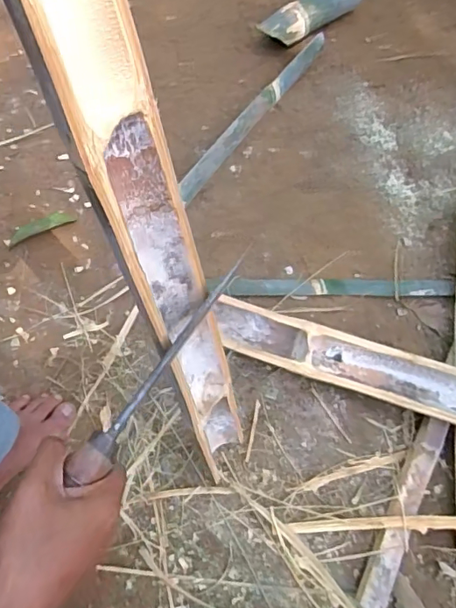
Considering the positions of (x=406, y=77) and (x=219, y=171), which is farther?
(x=406, y=77)

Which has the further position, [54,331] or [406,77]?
[406,77]

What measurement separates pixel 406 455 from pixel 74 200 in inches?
25.47

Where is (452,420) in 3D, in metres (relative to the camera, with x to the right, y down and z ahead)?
(0.279, 0.149, 0.722)

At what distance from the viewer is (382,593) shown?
2.086 feet

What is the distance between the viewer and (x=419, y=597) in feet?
2.16

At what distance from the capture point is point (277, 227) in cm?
91.3

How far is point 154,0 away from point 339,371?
999mm

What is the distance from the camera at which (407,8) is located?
1301mm

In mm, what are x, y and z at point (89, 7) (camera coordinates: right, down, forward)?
(-77, -161, 270)

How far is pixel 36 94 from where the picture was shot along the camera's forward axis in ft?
3.30

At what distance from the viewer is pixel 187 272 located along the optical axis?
439 millimetres

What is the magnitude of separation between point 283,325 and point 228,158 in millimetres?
377

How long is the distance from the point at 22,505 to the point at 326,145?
896mm

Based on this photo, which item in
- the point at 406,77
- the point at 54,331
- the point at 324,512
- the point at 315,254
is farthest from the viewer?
the point at 406,77

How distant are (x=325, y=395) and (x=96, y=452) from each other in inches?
18.32

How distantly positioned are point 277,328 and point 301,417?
5.07 inches

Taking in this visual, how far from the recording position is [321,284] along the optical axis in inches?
33.69

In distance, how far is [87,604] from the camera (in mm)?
581

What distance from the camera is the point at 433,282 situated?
89.8 centimetres

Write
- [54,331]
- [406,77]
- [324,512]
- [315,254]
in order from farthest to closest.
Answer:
[406,77] → [315,254] → [54,331] → [324,512]

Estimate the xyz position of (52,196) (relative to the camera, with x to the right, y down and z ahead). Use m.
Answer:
(-0.315, -0.189, 0.866)

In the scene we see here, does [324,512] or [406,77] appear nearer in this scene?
[324,512]
